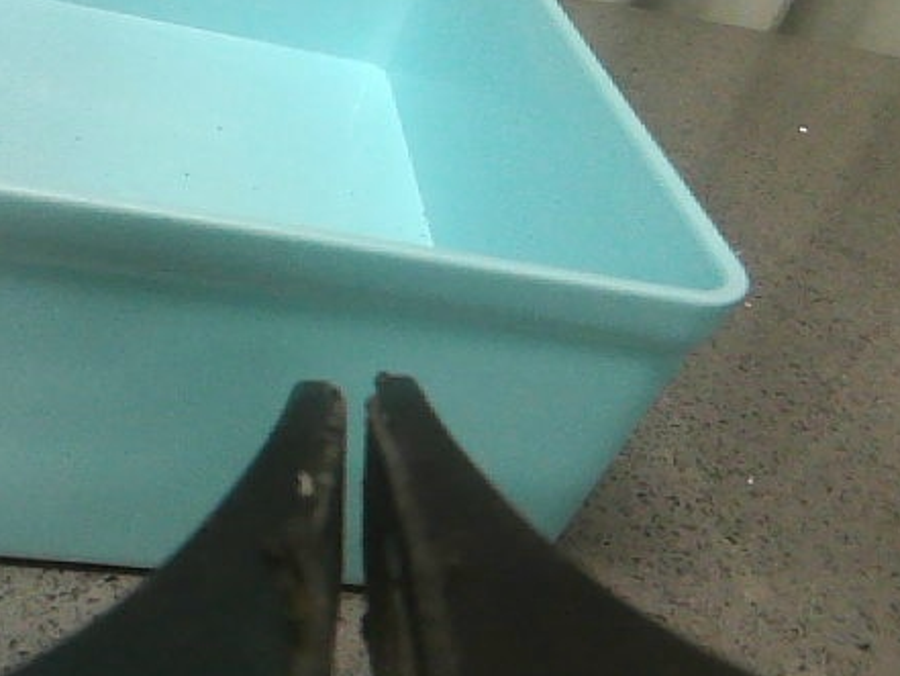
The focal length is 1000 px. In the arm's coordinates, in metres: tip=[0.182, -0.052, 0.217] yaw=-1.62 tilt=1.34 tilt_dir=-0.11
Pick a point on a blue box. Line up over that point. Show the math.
Blue box: at (133, 111)
Spot straight below the gripper: below the picture
Error right in the picture ≈ -0.052 m
Error up in the picture ≈ 0.271 m
Picture right, in the arm's axes = (cos(yaw), sin(yaw)) = (cos(-1.62), sin(-1.62)) = (-0.049, -0.999)
Picture up, in the arm's axes = (-sin(yaw), cos(yaw)) = (0.999, -0.049)
Move = error right × picture right + error up × picture up = -0.052 × (-0.049, -0.999) + 0.271 × (0.999, -0.049) = (0.273, 0.039) m
Goal = tip + move = (0.182, -0.052) + (0.273, 0.039) = (0.455, -0.013) m
Distance to move = √(0.273² + 0.039²) = 0.276 m
Already lined up (within 0.02 m)? 0.276 ≥ 0.02, so no
